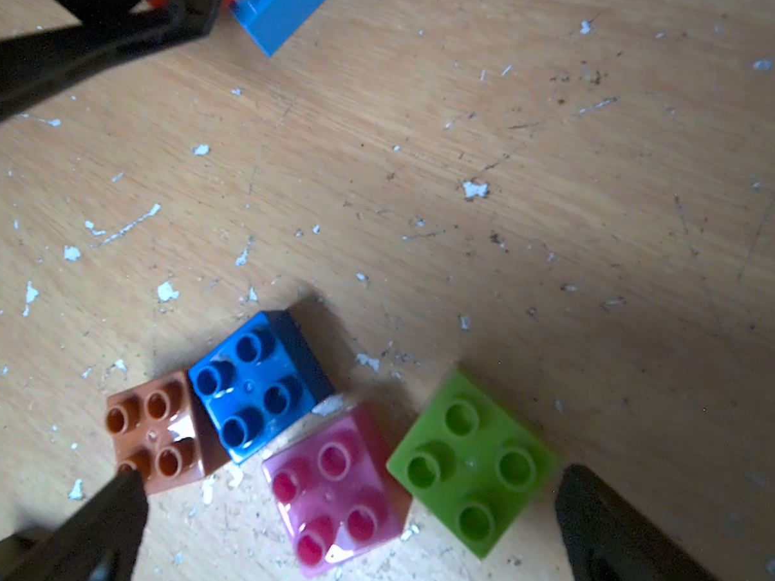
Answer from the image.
Prompt: Suppose a camera move to centre the orange brick @ 167,444 is too large. Which side of centre will the orange brick @ 167,444 end up on, left or right?
Response: right

Prompt: If I tell someone standing where the camera is to look left of the pink brick @ 343,506 to find the orange brick @ 167,444, is that correct advice?
Response: yes

